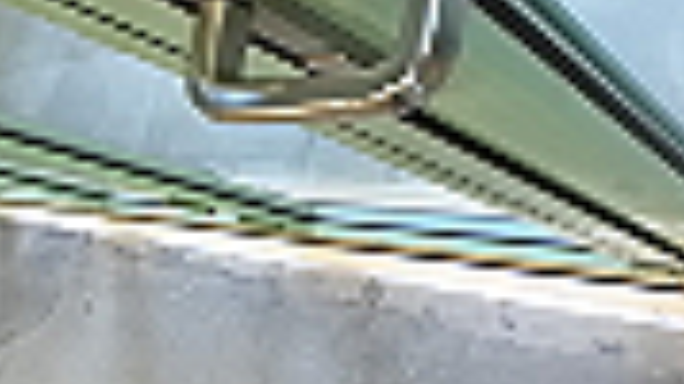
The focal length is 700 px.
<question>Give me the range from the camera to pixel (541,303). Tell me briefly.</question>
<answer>I'd estimate 1.27 m.</answer>
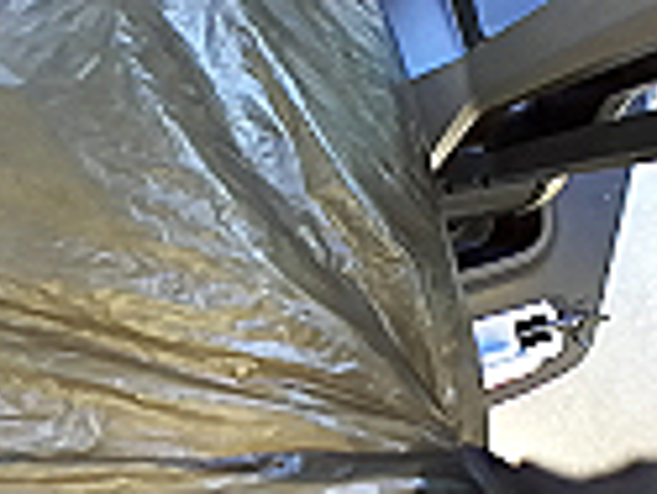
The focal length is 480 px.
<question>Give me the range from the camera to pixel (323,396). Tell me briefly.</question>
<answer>I'd estimate 0.12 m.</answer>
